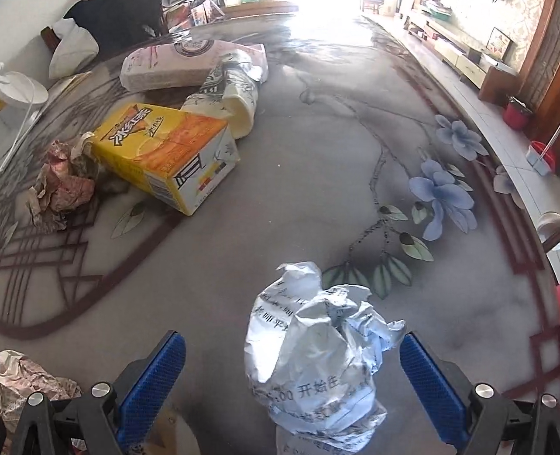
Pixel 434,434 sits 3 inches from the camera.
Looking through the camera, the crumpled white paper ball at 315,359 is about 3 inches away.
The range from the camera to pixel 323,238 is 6 inches.
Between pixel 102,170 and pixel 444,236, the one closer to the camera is pixel 444,236.
